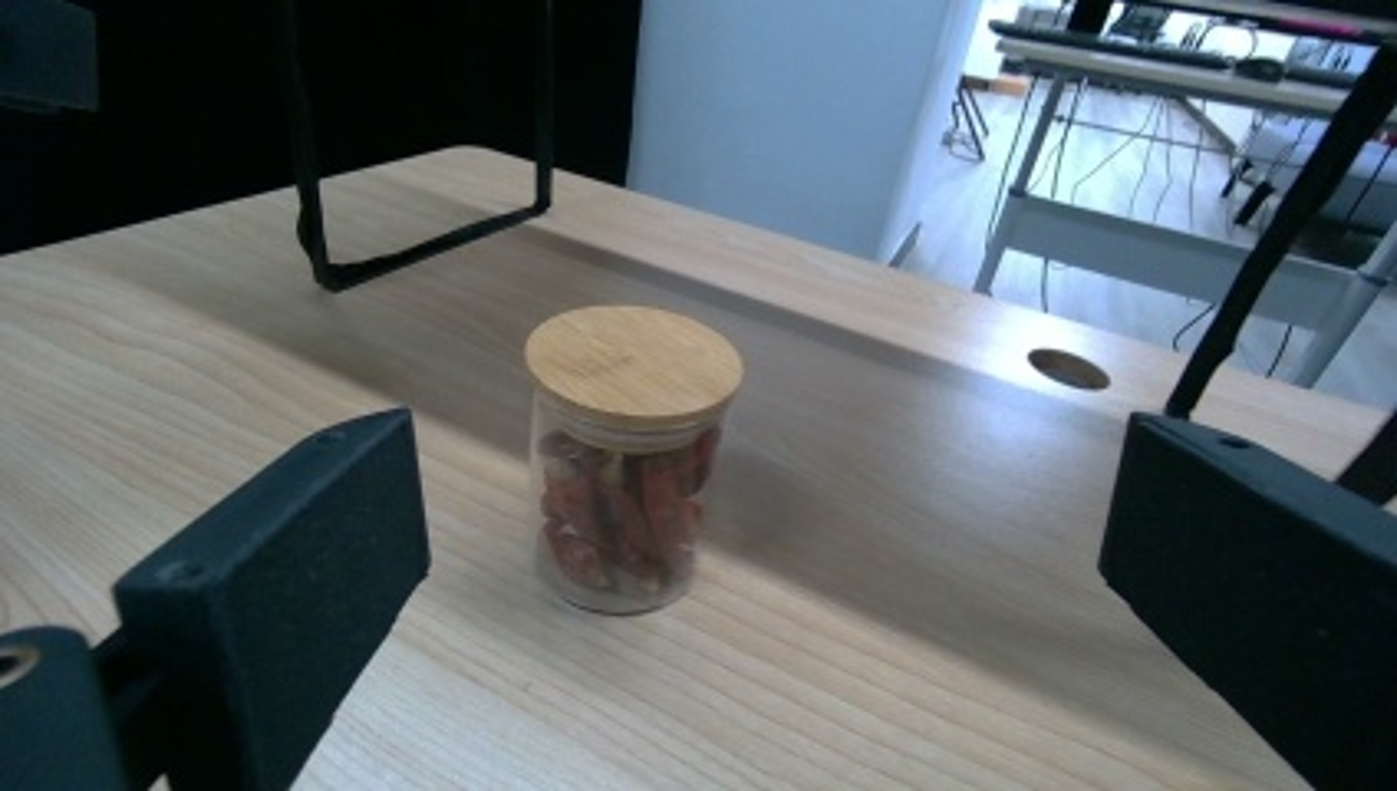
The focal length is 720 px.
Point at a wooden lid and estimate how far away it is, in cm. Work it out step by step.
Pixel: (637, 367)
Opposite edges: (528, 367), (739, 367)
Span in pixels = 739 - 528 = 211 px
True span ≈ 5.1 cm
Distance from the camera = focal length * true span / span in pixels = 720 * 5.1 / 211 = 17.4 cm
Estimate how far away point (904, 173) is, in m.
1.88
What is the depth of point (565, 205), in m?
0.50
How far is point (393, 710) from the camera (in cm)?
16.1
